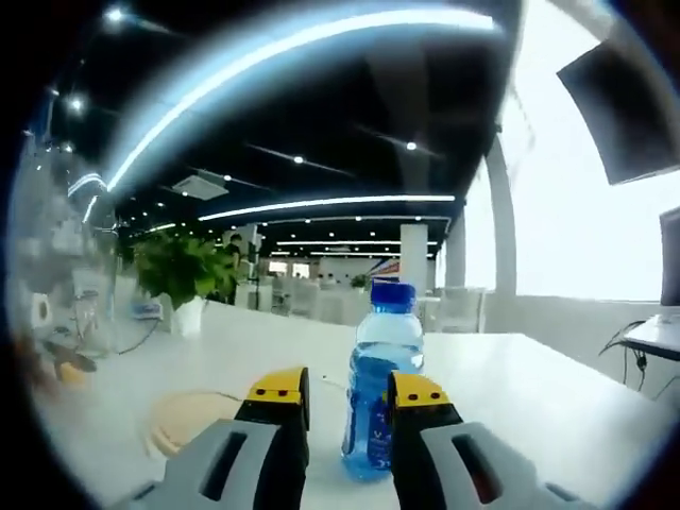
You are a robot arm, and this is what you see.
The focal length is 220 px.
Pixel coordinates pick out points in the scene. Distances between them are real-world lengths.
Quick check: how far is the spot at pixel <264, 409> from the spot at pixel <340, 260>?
4.958m
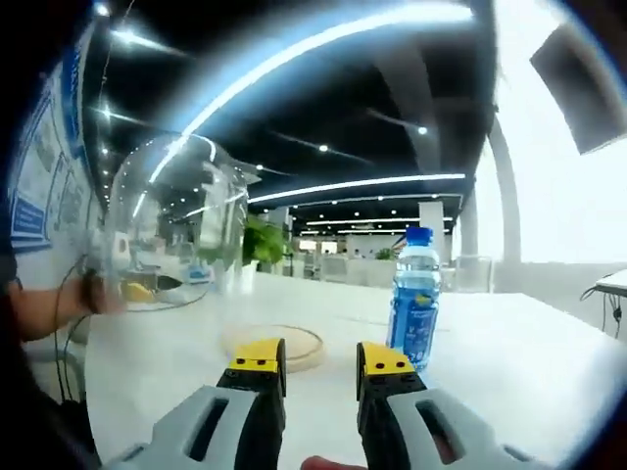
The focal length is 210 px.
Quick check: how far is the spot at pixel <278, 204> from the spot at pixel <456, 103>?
4.393m
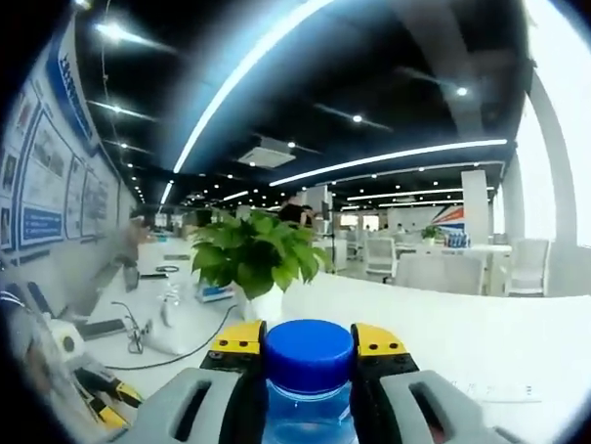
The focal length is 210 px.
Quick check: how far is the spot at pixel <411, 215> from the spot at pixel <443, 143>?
2.123m
